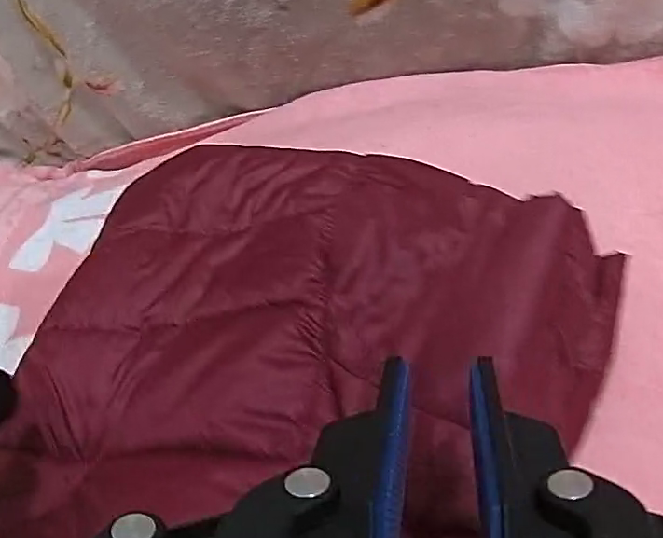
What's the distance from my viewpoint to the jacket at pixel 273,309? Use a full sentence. The jacket at pixel 273,309 appears at a camera distance of 21.5 cm.
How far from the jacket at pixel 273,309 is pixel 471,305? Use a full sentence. The vector from pixel 471,305 to the jacket at pixel 273,309 has a length of 7.3 cm.
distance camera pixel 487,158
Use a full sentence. From where the picture was taken, pixel 487,158 is about 34.0 cm away.
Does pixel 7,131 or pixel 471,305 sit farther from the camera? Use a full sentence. Measured from the camera, the farther of pixel 7,131 and pixel 471,305 is pixel 7,131.
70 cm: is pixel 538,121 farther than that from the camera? nope
